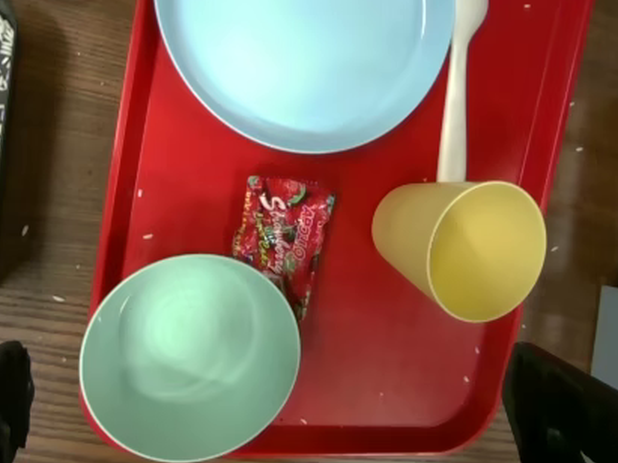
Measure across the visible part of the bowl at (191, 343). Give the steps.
True size ≈ 11.8 cm
Edge pixels: (80, 358), (298, 358)
Size in the image = 298 − 80 = 218 px
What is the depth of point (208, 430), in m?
0.284
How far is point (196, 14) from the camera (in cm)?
28.2
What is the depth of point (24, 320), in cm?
28.5
